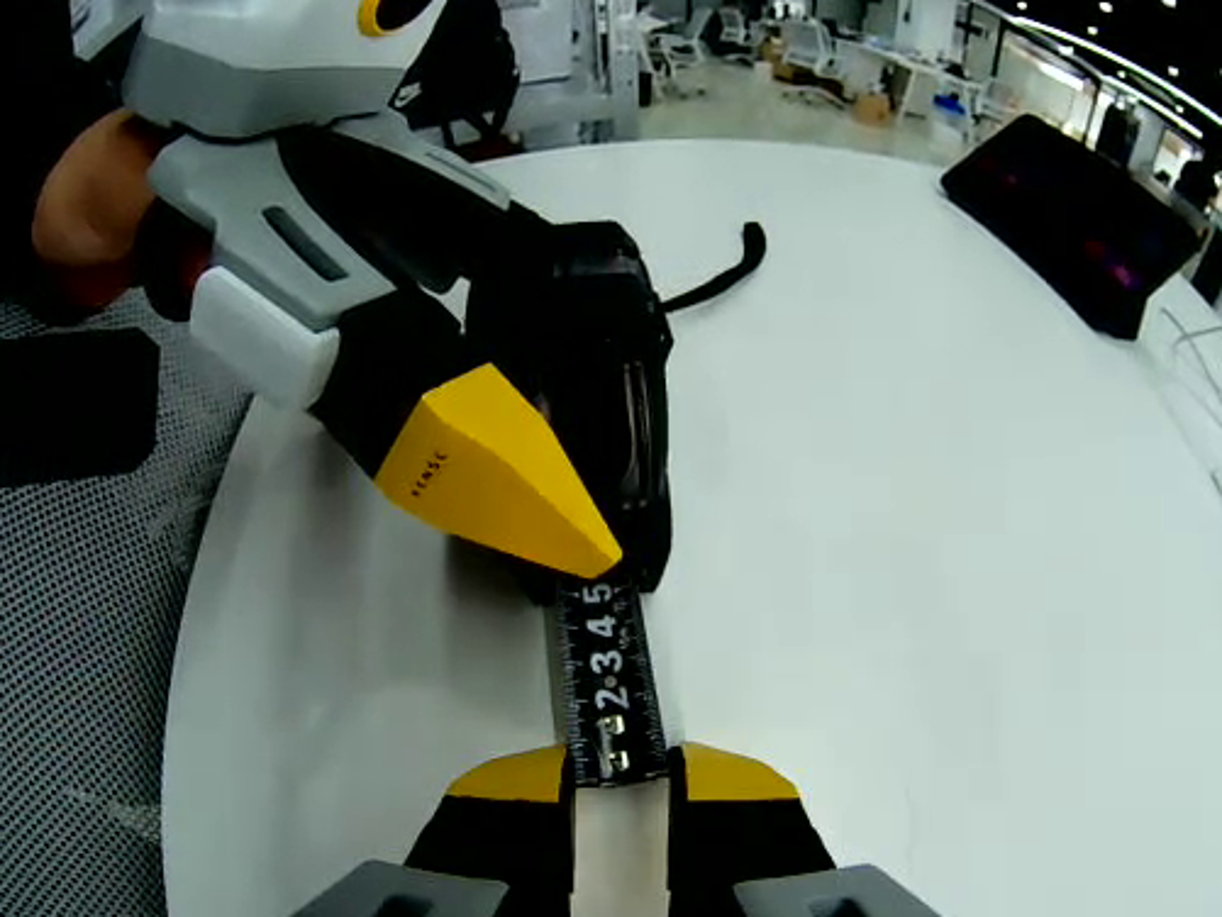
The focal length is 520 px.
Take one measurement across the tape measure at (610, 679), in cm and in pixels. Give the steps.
Physical size ≈ 2.1 cm
Opposite edges: (564, 685), (652, 675)
Apparent size = √((652 - 564)² + (685 - 675)²) = 89 px
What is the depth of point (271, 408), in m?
0.216
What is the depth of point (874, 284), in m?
0.248
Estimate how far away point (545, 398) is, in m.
0.117
